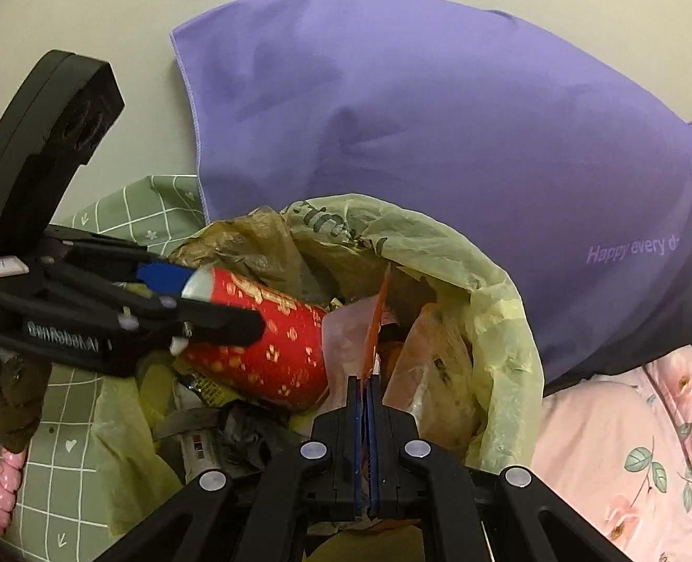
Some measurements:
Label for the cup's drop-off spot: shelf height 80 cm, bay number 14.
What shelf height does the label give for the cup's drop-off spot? 80 cm
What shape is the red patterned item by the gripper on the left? It is roughly cylindrical, like a paper cup.
Guess how far the hanging purple cloth at pixel (438, 128) is from the lens. Roughly is fine. Reply in plain English. Depth: 23 cm.
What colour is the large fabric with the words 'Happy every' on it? Purple
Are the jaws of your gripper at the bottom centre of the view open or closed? The jaws are closed together.
